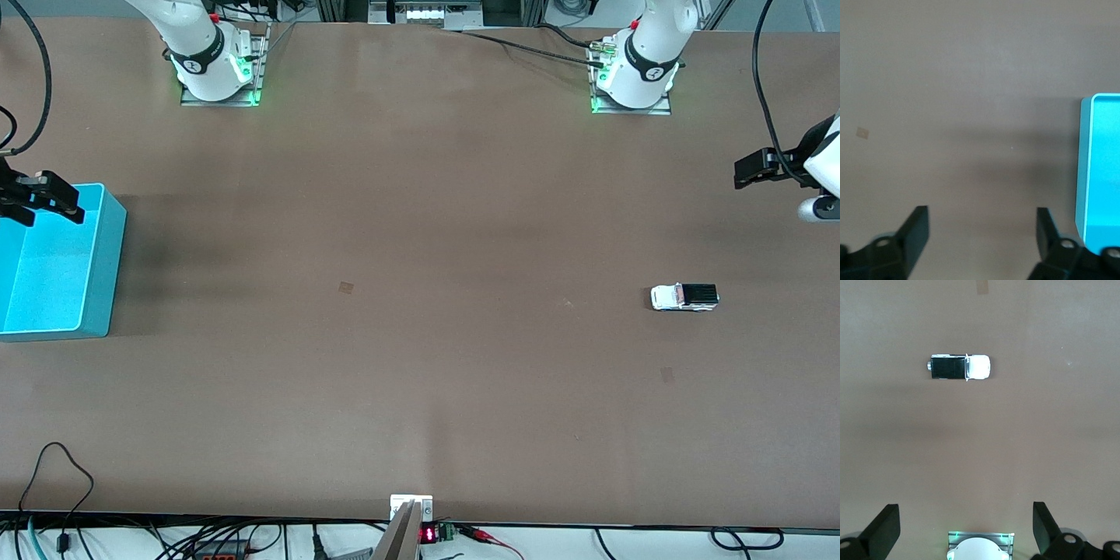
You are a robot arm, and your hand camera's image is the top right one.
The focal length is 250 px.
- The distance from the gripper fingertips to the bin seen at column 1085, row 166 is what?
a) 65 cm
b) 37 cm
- b
